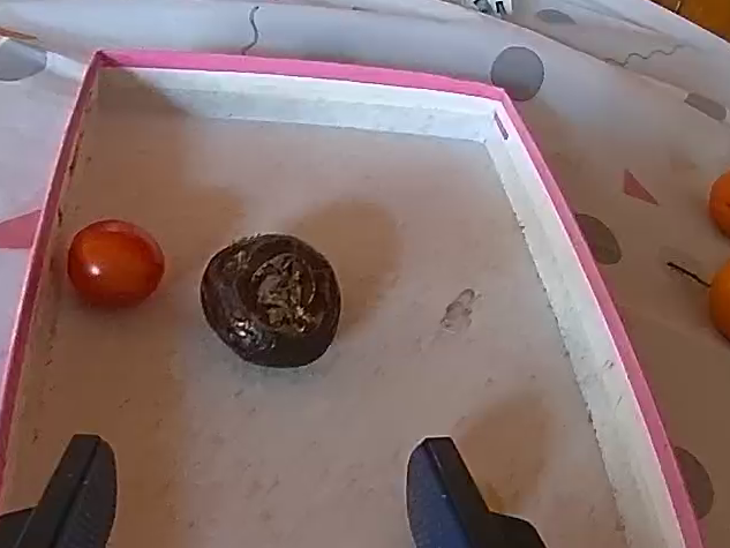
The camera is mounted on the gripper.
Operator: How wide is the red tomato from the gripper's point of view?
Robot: About 31 mm.
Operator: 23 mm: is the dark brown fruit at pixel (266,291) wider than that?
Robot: Yep.
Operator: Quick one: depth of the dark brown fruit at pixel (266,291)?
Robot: About 214 mm.
